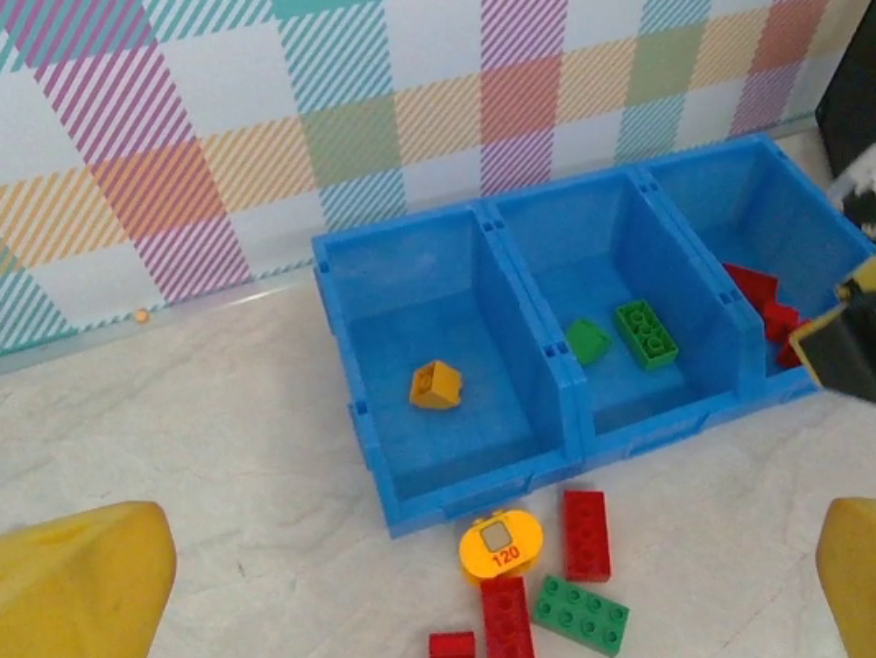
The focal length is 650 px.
<question>To centre the green brick at (572, 611) in a zoomed-in view, which direction should the image itself be dragged, right or left?</question>
<answer>Left</answer>
<question>The red lego at (587, 551) gets reached by a sideways scan starting at the image centre if the scan goes which way, right or left?</question>
<answer>Right</answer>
<question>To move the red lego at (587, 551) toward the frame edge it is already nearest, should the wrist yaw right or left?</question>
<answer>Left</answer>
